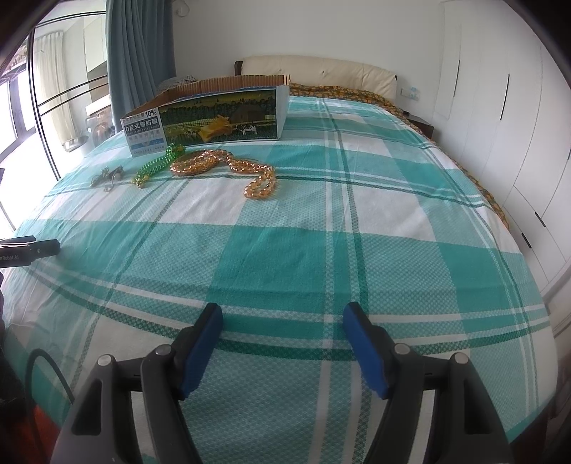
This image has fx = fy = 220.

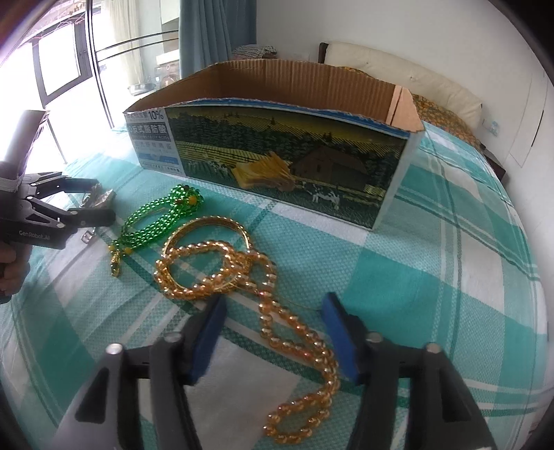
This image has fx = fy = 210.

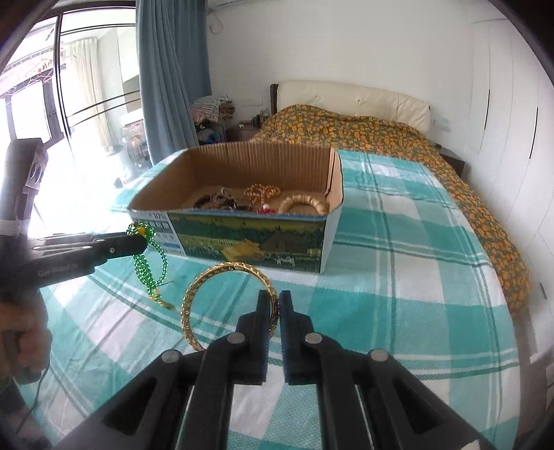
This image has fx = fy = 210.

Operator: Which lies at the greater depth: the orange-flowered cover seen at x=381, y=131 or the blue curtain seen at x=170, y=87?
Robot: The orange-flowered cover
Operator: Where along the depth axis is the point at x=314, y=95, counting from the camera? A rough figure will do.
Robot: 70 inches
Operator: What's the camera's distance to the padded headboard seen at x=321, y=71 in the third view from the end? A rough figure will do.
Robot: 66 inches
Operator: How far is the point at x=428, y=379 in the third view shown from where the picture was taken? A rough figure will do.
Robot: 5 inches
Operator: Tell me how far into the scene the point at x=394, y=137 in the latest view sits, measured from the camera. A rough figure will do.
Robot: 62 inches
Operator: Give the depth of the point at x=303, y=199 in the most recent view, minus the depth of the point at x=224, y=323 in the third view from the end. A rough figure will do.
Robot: 9 inches
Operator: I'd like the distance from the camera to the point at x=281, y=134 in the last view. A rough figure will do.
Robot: 68 inches
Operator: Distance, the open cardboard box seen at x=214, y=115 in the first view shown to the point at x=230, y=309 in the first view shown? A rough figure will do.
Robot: 11 inches
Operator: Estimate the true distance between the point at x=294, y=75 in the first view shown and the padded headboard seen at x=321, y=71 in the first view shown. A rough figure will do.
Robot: 11 inches
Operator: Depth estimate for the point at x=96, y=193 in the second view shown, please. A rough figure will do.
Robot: 7 inches
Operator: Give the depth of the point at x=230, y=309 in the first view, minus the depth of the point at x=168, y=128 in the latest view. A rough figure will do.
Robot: -54 inches
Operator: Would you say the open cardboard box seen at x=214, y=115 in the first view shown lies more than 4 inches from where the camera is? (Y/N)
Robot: Y
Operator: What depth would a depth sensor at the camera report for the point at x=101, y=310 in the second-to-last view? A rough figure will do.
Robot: 4 inches
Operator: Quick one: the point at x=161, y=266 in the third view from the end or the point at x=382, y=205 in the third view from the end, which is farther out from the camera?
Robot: The point at x=382, y=205 in the third view from the end
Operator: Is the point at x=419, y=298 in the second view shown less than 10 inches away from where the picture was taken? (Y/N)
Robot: Y
